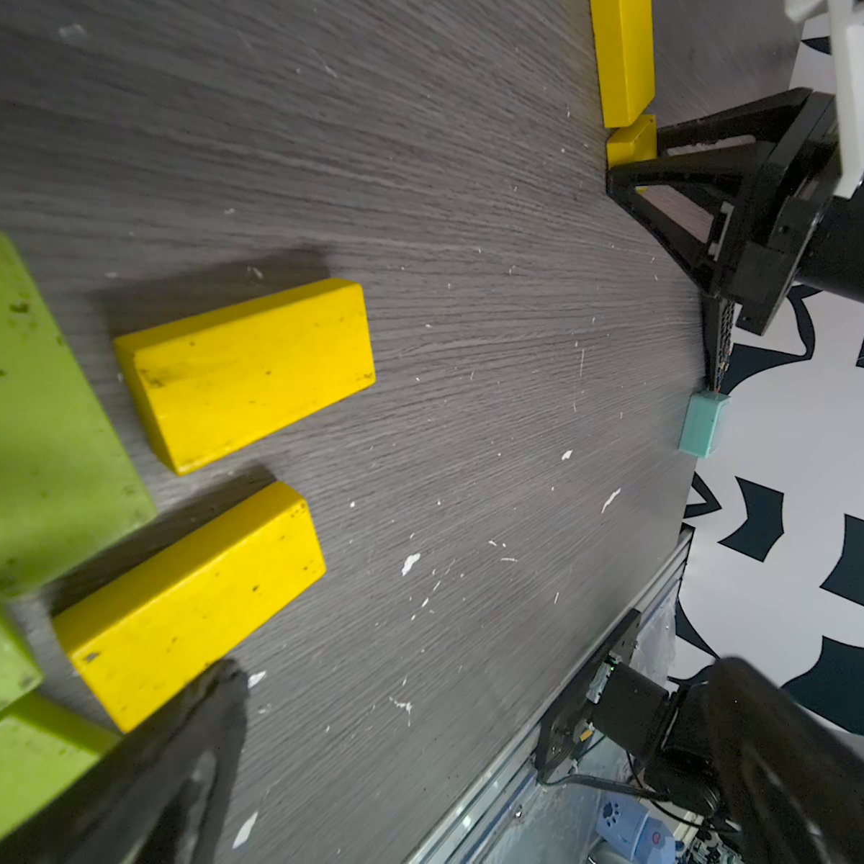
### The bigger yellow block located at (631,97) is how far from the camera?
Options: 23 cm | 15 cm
23 cm

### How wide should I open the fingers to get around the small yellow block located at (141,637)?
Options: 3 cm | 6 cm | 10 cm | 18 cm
3 cm

